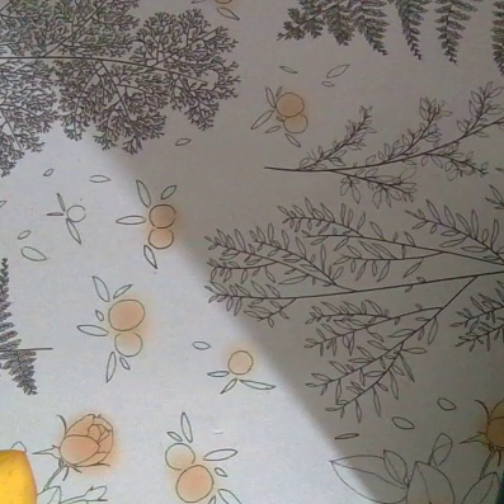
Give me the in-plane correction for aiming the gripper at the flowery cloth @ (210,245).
2.3cm left / 1.0cm up

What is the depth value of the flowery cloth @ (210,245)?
~17.5cm

